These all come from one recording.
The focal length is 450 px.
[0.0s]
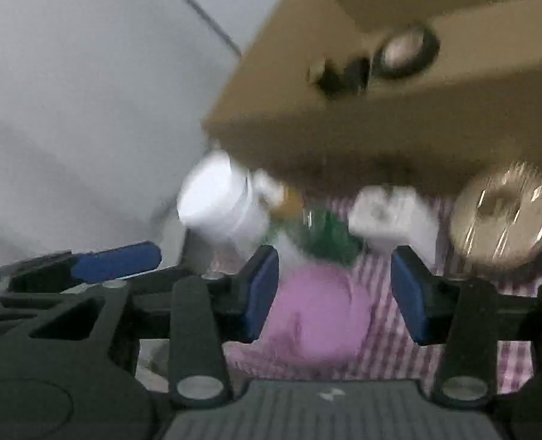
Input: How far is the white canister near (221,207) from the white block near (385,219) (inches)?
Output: The distance is about 4.3 inches.
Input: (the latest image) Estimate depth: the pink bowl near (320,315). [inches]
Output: Around 11.7 inches.
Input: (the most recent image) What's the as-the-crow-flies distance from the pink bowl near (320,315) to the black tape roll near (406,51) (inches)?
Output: roughly 10.0 inches
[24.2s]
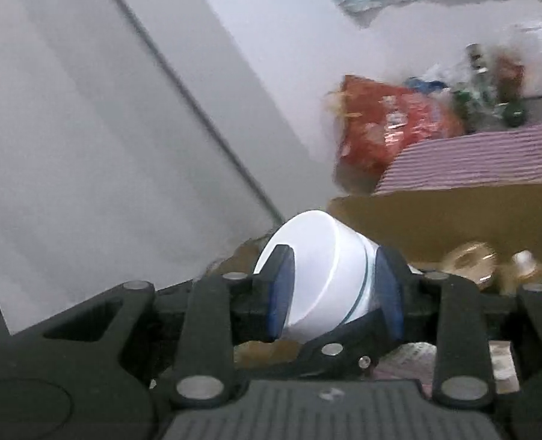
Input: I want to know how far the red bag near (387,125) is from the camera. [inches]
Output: Looks like 49.2 inches.
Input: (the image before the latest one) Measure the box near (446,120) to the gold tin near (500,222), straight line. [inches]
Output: approx 2.4 inches
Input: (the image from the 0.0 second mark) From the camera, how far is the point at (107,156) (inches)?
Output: It's 48.2 inches away.
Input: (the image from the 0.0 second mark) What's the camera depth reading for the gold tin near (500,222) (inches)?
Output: Close to 8.1 inches.
